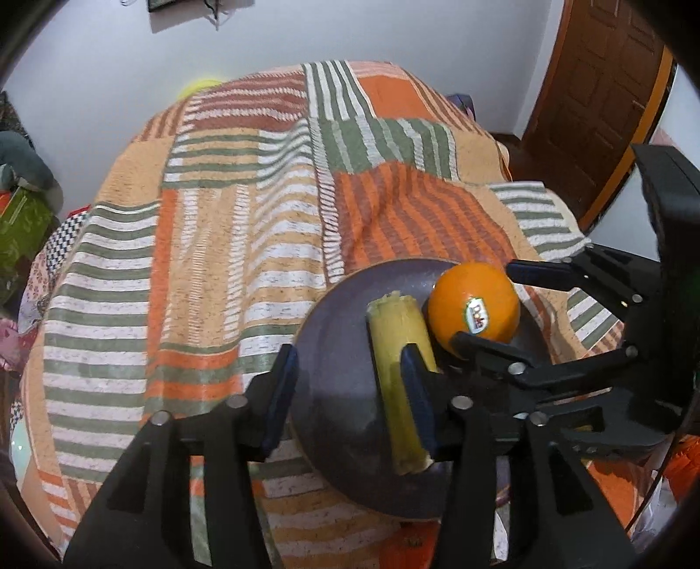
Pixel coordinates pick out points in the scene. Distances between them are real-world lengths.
Prompt: Based on this photo, what's the distance between pixel <522, 425> and pixel <268, 431>?
Response: 8.2 cm

Prompt: Based on this photo, what's the distance between pixel <470, 345> and pixel <294, 489>?
Response: 13.6 cm

Prompt: Based on this photo, what's the distance between pixel <366, 368> and pixel <375, 67>?
Response: 59.4 cm

Prompt: Which is the more faraway one, pixel <366, 368> or pixel <522, 425>?
Response: Pixel <366, 368>

Prompt: i need the depth for pixel <268, 431>
Response: 7.1 cm

Prompt: Is the distance from the camera to pixel <470, 345> greater than the distance to pixel <236, 367>? (Y/N)
Response: N

